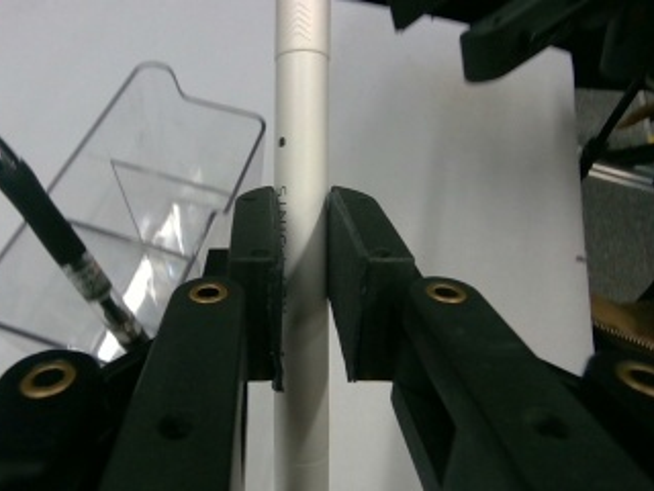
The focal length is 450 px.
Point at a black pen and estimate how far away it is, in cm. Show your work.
Location: (15, 179)
Endpoints: (40, 242), (66, 222)
Span in pixels = sqrt((66 - 40)**2 + (242 - 222)**2) = 33 px
Real span ~ 1.1 cm
Depth = focal length * real span / span in pixels = 450 * 1.1 / 33 = 15.0 cm
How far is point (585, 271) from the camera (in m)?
0.270
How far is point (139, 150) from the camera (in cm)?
22.0
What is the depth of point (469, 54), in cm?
15.7
